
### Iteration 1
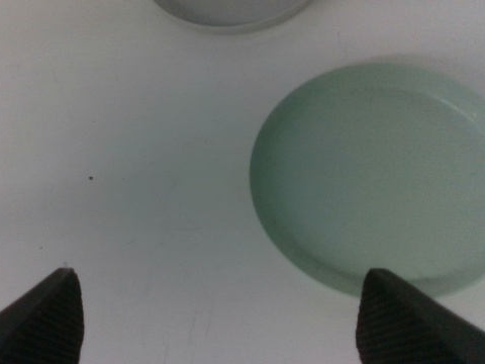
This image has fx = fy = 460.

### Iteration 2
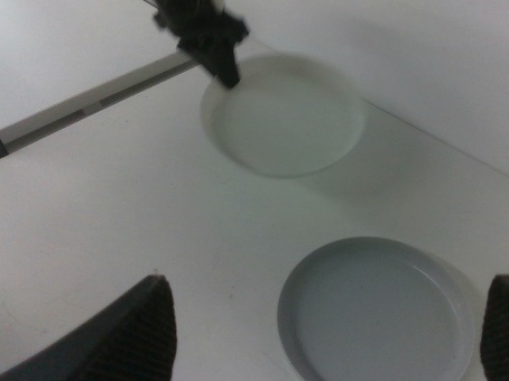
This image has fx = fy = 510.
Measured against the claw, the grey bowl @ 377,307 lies right.
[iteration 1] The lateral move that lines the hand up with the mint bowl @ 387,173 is 136 mm right.
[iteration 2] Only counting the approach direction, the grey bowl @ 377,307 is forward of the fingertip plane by 331 mm.
